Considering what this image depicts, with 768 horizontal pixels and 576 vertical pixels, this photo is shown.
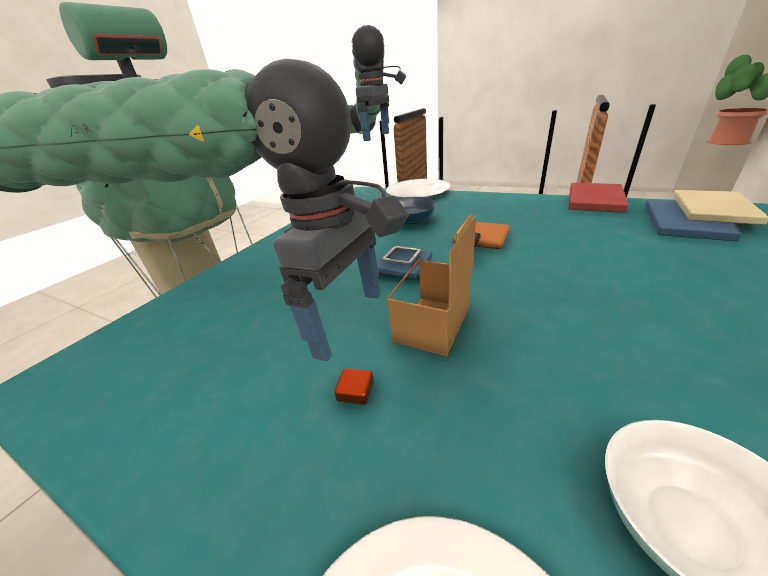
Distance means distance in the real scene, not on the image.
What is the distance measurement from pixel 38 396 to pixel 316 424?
0.496m

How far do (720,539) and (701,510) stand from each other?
0.023 m

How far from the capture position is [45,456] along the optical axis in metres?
0.435

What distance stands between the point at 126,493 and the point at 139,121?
0.417 metres

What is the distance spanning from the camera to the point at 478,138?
12.006 ft

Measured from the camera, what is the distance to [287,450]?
0.408 metres

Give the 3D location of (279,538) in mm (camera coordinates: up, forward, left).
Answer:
(-259, 328, 108)

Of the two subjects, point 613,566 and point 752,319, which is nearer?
point 613,566

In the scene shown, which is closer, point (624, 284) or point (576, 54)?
point (624, 284)

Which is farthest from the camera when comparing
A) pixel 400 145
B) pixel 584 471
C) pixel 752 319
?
pixel 400 145

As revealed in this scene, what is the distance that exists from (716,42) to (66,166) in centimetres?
412.9

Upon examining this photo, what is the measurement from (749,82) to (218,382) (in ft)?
10.761

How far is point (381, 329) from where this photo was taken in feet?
1.943

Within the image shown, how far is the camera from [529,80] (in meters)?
3.179

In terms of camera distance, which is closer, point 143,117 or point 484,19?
point 143,117

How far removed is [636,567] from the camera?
28.3cm

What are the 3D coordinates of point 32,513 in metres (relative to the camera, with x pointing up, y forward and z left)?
(-0.805, 1.133, 1.255)

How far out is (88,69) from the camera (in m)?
4.344

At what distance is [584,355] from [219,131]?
0.552 metres

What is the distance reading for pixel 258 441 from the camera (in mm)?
423

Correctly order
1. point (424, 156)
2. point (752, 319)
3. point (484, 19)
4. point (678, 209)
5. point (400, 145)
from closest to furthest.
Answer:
point (752, 319), point (678, 209), point (400, 145), point (424, 156), point (484, 19)

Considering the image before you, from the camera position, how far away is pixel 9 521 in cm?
111.7

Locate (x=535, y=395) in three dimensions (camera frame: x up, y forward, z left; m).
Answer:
(-0.149, 0.441, -0.211)
